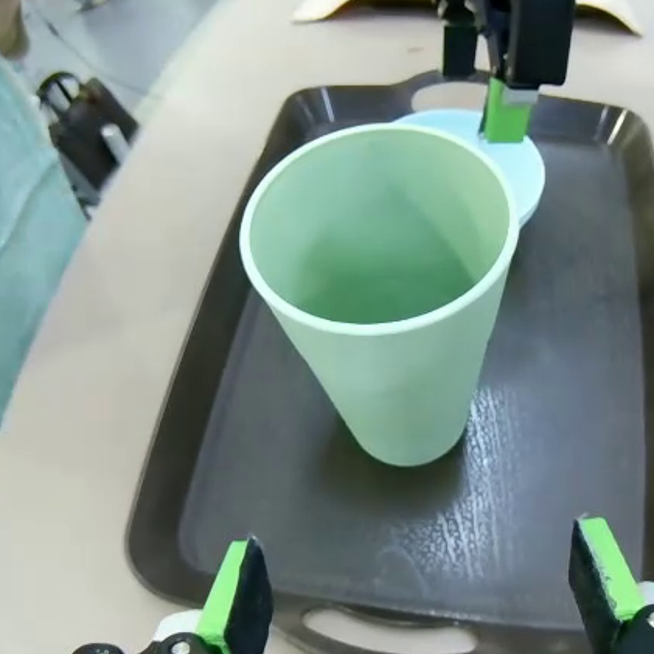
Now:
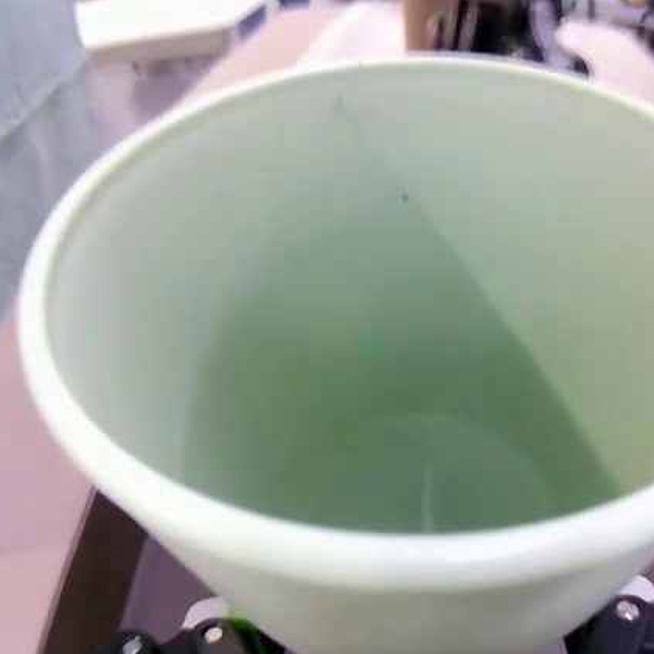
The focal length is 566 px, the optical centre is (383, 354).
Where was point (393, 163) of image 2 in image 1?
[367, 137]
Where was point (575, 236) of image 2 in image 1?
[469, 178]
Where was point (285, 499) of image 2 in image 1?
hidden
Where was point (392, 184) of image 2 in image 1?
[367, 148]
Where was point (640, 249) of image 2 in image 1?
[498, 189]
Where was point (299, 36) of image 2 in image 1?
out of view
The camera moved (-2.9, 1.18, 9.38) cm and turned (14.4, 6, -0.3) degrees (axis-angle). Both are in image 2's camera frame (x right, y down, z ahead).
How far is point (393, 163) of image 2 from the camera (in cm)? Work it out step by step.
Same point in image 1: (367, 137)
Lens distortion: too large to triangulate
Depth ~ 11.3 cm
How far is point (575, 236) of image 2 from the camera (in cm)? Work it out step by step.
Same point in image 1: (469, 178)
Lens distortion: too large to triangulate
Depth ~ 10.7 cm
